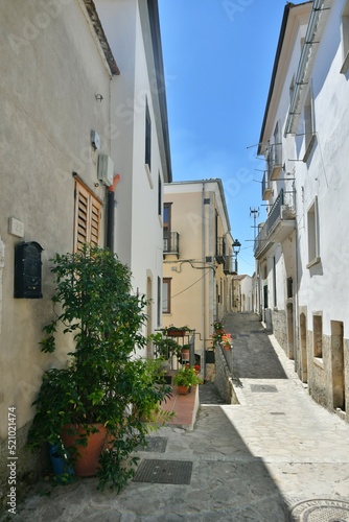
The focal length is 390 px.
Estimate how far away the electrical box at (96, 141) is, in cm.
547.9
